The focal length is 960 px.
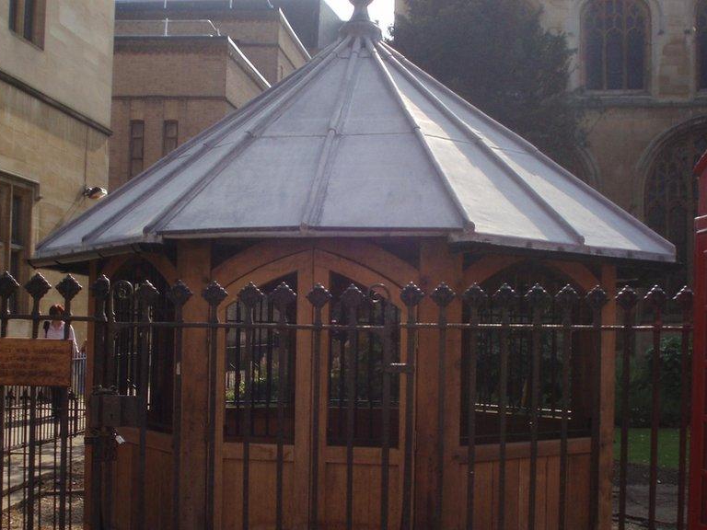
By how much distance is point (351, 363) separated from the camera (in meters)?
5.56

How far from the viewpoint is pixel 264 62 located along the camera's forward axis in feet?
134

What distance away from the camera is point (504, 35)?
90.2 ft

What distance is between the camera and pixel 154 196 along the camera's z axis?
7.88 metres

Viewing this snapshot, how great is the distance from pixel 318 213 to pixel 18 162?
12006 millimetres

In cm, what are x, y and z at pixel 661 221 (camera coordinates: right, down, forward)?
(996, -142, 3165)

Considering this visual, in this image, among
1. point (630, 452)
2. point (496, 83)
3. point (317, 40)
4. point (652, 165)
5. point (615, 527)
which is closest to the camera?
point (615, 527)

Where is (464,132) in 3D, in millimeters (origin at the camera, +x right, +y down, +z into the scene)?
(990, -1190, 8663)

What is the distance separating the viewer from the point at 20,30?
1735 cm

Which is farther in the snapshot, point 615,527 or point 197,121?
point 197,121

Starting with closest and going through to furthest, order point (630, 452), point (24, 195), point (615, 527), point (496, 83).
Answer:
point (615, 527), point (630, 452), point (24, 195), point (496, 83)

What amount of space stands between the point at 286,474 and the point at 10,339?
2.39 meters

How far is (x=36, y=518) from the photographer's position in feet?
29.0

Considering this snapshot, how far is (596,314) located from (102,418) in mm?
2807

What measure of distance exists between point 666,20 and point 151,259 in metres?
29.1

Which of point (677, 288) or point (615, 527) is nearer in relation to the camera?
point (615, 527)

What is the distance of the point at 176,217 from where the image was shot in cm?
695

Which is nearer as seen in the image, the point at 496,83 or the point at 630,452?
the point at 630,452

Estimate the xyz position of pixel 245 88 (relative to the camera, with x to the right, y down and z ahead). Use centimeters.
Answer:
(-384, -627, 3408)

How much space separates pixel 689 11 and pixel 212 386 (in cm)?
3114

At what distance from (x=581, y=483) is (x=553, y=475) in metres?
0.40

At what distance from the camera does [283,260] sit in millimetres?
6875

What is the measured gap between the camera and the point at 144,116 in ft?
105
